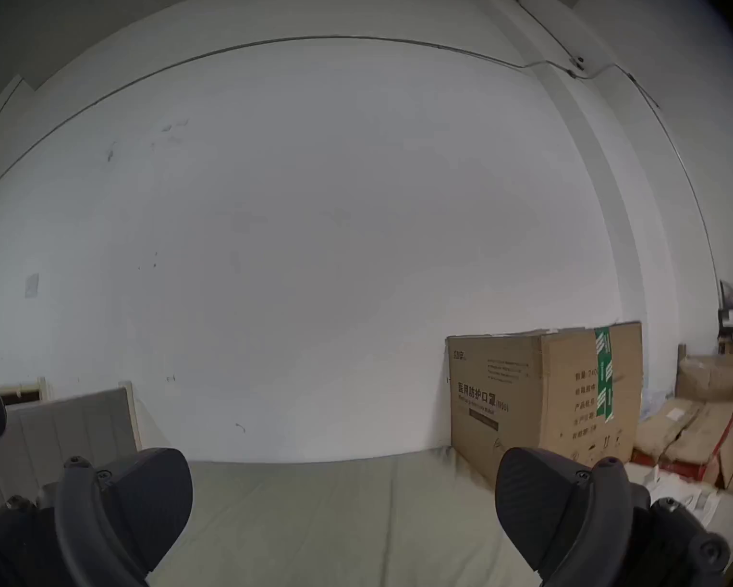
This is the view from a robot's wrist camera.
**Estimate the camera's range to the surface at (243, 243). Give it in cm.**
112.4cm.

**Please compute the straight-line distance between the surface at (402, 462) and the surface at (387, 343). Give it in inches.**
19.6in.

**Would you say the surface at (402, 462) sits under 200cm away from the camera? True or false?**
True.

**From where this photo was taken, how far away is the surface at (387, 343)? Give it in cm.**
112.4cm.

